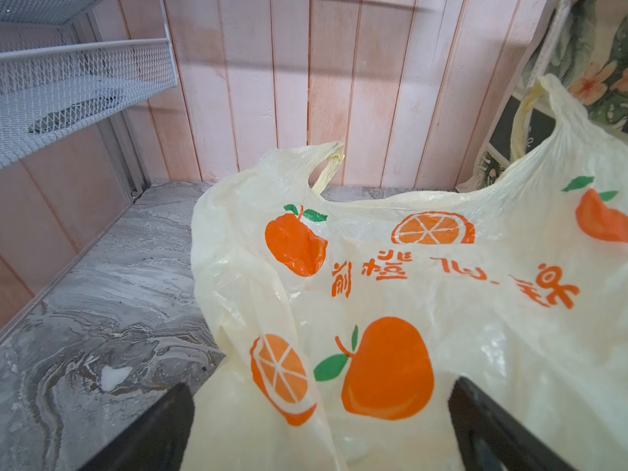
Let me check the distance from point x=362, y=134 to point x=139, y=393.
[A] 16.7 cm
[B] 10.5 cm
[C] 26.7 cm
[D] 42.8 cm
[D]
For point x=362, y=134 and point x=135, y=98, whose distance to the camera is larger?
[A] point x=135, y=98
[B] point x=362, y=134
[B]
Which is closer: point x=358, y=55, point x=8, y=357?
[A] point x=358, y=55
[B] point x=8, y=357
[B]
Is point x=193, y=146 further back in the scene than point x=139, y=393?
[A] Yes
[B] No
[A]
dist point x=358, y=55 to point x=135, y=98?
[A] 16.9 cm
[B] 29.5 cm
[B]
